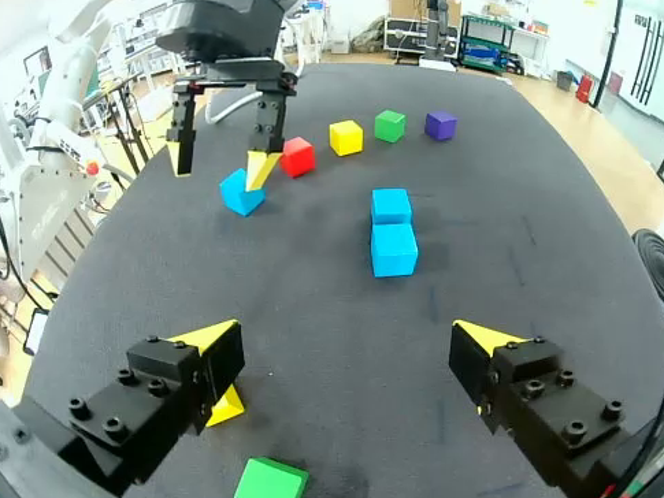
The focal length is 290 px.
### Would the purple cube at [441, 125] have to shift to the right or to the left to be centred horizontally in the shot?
left

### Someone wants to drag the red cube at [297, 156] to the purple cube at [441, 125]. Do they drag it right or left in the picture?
right

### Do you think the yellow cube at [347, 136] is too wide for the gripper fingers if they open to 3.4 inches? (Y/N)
N

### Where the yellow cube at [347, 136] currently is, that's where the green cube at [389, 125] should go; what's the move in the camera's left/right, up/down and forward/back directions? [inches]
2.1 to the left, 0.9 down, 1.0 back

